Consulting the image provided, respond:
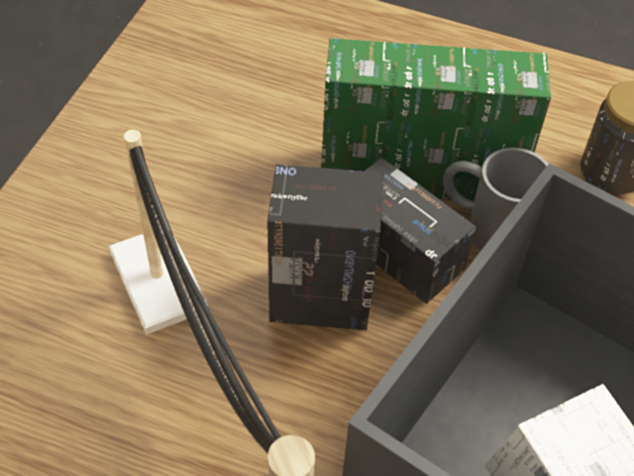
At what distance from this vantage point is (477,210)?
3.144ft

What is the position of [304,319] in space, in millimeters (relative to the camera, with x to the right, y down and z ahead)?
(-12, 77, 920)

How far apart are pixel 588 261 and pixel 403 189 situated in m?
0.185

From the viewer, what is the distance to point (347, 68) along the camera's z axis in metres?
0.912

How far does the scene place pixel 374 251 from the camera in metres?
0.825

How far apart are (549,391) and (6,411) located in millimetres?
486

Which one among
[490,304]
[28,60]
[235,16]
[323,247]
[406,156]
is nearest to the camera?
[323,247]

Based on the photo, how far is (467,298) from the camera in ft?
2.549

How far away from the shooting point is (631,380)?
2.949 ft

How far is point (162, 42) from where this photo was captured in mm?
1159

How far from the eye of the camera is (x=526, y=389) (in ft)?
2.921

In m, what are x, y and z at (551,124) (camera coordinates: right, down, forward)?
(0.262, -0.127, 1.095)

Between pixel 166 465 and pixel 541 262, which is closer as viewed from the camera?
pixel 166 465

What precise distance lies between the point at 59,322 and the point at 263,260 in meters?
0.203

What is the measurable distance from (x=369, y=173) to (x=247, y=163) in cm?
24.2

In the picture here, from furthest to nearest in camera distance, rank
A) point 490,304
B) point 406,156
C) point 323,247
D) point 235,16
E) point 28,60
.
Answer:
point 28,60
point 235,16
point 406,156
point 490,304
point 323,247

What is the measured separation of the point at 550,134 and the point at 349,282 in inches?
13.96

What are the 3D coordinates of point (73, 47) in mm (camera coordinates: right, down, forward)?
(-514, -403, 2074)

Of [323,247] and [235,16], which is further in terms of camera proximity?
[235,16]

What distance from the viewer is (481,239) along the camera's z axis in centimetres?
97.4

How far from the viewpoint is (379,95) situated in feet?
2.993

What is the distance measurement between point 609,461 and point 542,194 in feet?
0.752

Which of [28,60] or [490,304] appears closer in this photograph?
[490,304]
